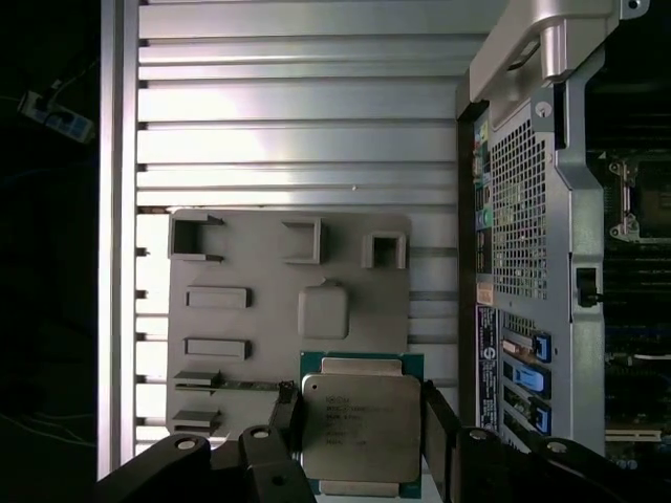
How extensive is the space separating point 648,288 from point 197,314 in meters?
0.394

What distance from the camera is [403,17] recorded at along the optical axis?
379 millimetres

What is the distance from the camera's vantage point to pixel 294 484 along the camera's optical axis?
0.281 feet

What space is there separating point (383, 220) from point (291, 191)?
0.088 metres

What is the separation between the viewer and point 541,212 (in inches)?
9.42

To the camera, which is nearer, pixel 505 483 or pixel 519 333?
pixel 505 483

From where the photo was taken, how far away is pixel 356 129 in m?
0.381

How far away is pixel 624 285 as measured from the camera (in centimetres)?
35.2

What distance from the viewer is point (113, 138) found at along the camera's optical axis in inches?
15.41

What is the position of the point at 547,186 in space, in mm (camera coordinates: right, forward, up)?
(119, 230, 41)

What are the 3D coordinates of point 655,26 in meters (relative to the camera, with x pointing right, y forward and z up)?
(0.194, 0.248, 0.140)

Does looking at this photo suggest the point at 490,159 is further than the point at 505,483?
Yes

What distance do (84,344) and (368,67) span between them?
1.215 m

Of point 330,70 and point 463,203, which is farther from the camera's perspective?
point 330,70

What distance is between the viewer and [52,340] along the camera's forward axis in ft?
4.004

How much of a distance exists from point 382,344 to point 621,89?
299 millimetres

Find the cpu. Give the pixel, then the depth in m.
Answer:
(363, 423), 0.149 m

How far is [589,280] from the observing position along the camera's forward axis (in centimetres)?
20.8
